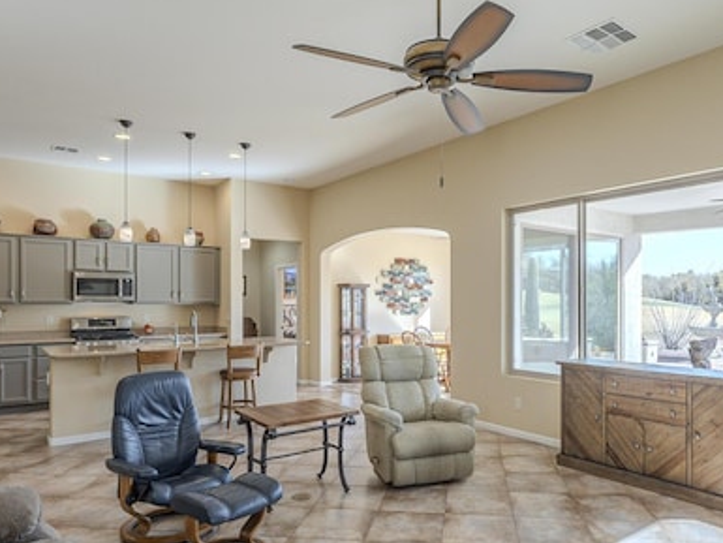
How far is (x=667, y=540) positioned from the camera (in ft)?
9.63

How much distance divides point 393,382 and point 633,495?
2.02 m

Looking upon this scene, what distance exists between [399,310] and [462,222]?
14.0ft

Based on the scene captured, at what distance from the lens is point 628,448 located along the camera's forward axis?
12.9 ft

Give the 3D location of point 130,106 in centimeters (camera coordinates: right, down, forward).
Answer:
(-218, -157, 549)

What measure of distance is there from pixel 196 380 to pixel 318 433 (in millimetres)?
1617

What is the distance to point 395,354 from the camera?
15.0ft

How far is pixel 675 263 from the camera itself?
4380mm

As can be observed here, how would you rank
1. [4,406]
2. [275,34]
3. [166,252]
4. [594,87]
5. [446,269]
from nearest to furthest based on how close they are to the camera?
[275,34] < [594,87] < [4,406] < [166,252] < [446,269]

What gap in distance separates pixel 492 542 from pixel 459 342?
124 inches

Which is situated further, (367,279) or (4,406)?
(367,279)

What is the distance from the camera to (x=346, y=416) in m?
4.02

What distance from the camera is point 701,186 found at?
13.4 ft

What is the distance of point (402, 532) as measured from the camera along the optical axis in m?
3.23

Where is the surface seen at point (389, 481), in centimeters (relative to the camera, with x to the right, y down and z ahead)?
(23, 160, 398)

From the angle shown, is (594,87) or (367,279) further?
(367,279)

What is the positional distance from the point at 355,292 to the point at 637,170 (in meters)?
5.79

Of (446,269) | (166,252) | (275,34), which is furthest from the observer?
(446,269)

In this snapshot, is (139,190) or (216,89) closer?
(216,89)

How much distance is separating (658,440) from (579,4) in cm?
307

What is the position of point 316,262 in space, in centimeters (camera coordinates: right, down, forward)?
(-70, -13, 896)

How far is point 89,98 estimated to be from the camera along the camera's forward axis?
5.35 metres

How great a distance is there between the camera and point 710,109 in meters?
3.88
